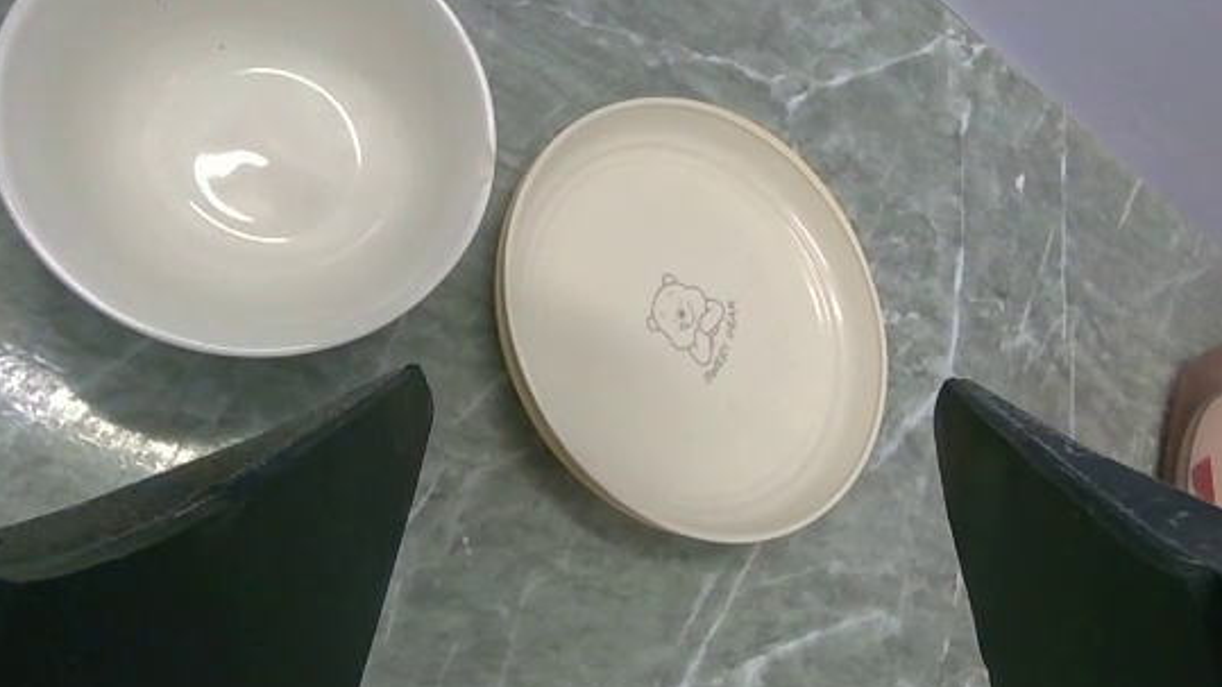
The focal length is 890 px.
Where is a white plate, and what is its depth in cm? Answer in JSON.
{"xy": [694, 318], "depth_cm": 40.2}
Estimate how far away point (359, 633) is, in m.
0.123
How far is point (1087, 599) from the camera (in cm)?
8.7
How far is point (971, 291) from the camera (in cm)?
53.7
